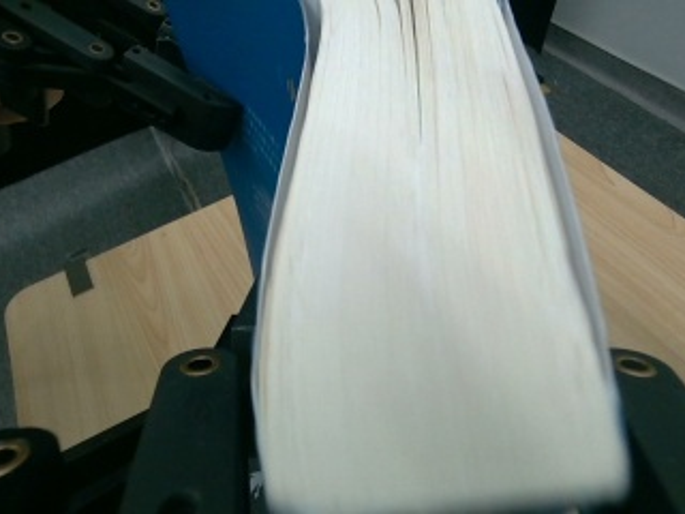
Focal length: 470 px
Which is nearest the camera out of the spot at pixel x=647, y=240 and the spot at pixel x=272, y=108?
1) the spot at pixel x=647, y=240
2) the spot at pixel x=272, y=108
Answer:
2
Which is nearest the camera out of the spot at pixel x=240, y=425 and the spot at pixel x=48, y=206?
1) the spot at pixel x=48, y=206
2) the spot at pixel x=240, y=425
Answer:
2
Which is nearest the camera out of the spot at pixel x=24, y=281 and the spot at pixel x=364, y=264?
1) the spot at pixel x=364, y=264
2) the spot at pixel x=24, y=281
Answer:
1
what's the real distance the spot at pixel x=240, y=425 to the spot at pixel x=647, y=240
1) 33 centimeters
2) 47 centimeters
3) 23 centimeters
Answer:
2
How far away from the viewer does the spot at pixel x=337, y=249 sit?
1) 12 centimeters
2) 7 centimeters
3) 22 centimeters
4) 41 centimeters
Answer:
2
